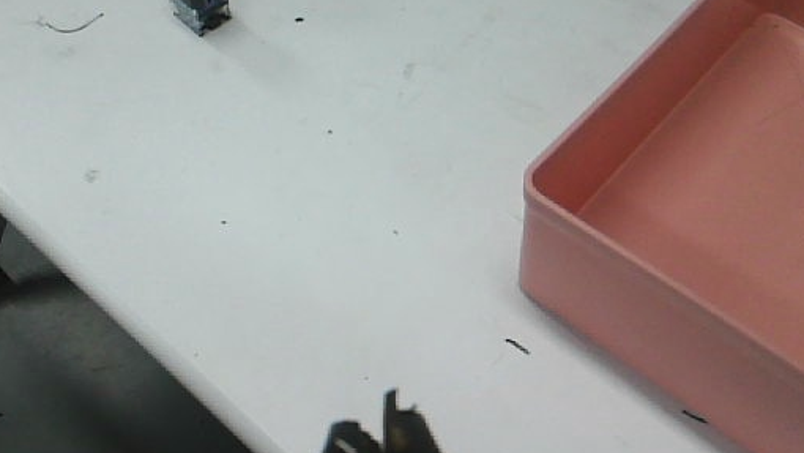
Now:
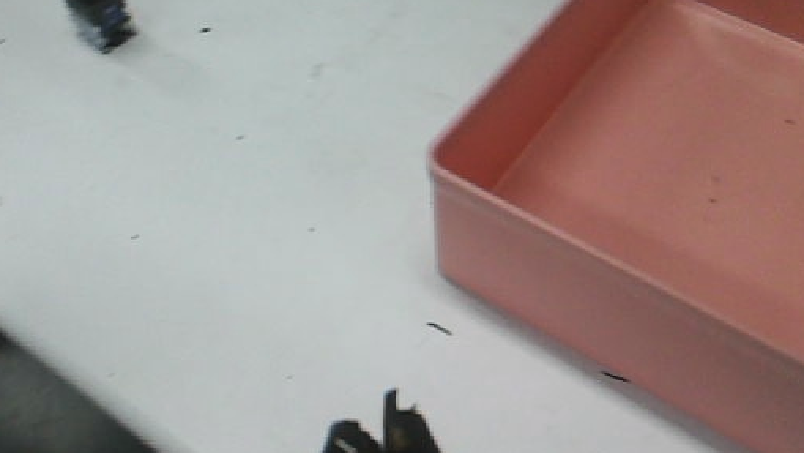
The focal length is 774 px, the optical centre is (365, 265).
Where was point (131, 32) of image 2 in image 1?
[227, 16]
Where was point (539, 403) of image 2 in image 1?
[607, 432]
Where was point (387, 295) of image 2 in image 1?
[462, 308]
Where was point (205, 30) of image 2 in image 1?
[299, 20]
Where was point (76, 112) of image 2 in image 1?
[171, 95]
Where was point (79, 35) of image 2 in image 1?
[176, 15]
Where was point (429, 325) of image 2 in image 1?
[507, 342]
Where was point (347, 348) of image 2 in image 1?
[420, 357]
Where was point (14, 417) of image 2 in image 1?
[77, 359]
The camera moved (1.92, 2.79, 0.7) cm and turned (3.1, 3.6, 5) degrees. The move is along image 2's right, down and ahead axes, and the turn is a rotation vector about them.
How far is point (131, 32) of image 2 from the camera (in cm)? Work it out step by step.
In image 1: (227, 16)
Lens distortion: small
Without the rotation = (227, 16) rotated by (-3.1, -3.6, -5) degrees = (159, 73)
Disparity in y = 73 - 32 = 41 px
Pixels from centre = 73 - 265 = -192 px
Depth = (focal length * move down - pixels from centre * move ahead) / disparity = (774 * 2.79 - (-192) * 0.7) / 41 = (2159.46 - (-134.4)) / 41 = 2293.86 / 41 = 55.9 cm
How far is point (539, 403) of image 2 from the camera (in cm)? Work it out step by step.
In image 1: (607, 432)
Lens distortion: small
Without the rotation = (607, 432) rotated by (-3.1, -3.6, -5) degrees = (573, 453)
Disparity in y = 453 - 403 = 50 px
Pixels from centre = 453 - 265 = 188 px
Depth = (focal length * move down - pixels from centre * move ahead) / disparity = (774 * 2.79 - 188 * 0.7) / 50 = (2159.46 - 131.6) / 50 = 2027.86 / 50 = 40.6 cm
